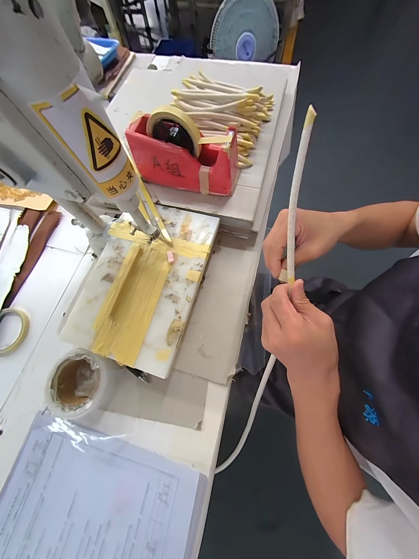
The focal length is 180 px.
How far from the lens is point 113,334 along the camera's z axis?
30.5cm

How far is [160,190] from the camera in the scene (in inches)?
15.44

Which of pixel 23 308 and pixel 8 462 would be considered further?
pixel 23 308

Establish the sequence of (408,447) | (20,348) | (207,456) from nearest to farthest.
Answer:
1. (408,447)
2. (207,456)
3. (20,348)

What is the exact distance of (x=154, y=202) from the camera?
381mm

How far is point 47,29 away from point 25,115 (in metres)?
0.050

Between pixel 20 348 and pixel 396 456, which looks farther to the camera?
pixel 20 348

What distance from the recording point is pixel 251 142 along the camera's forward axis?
1.245ft

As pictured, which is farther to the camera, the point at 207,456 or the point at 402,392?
the point at 207,456

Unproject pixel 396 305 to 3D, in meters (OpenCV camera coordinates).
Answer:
(0.236, 0.033, 0.232)

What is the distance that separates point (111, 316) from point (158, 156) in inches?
11.60

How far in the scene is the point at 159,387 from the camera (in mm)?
332

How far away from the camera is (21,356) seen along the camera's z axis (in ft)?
1.188

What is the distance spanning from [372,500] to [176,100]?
2.375 ft

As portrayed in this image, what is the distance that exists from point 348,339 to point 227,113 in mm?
460

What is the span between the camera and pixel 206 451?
298 millimetres

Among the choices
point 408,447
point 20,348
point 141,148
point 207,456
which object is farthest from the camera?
point 20,348

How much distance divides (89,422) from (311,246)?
45.8 centimetres

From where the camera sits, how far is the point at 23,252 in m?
0.422

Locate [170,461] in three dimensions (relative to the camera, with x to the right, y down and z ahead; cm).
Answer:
(-6.3, 29.4, 29.7)

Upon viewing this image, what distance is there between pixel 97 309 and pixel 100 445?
22.2cm

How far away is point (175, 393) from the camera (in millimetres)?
328

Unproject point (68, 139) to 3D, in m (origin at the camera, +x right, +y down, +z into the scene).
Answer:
(-0.115, -0.113, 0.150)
